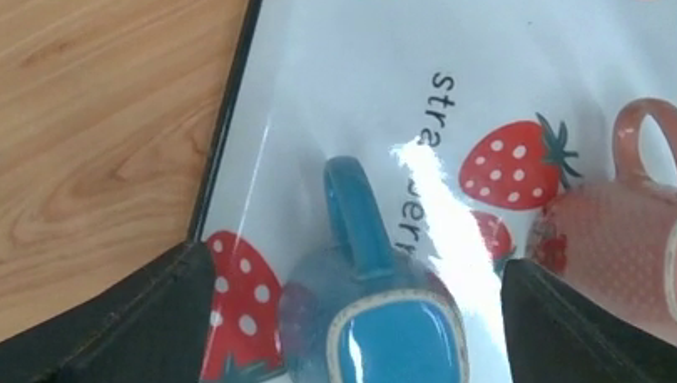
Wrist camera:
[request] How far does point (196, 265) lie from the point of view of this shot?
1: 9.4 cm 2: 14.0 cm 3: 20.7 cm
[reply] 2
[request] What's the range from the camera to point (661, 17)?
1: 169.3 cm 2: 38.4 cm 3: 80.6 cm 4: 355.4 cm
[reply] 2
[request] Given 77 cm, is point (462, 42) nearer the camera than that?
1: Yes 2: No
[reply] 1
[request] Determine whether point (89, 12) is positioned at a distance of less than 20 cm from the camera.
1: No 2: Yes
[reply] 1
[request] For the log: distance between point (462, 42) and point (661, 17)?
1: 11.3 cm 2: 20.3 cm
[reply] 1
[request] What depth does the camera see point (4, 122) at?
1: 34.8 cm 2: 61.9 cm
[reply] 1
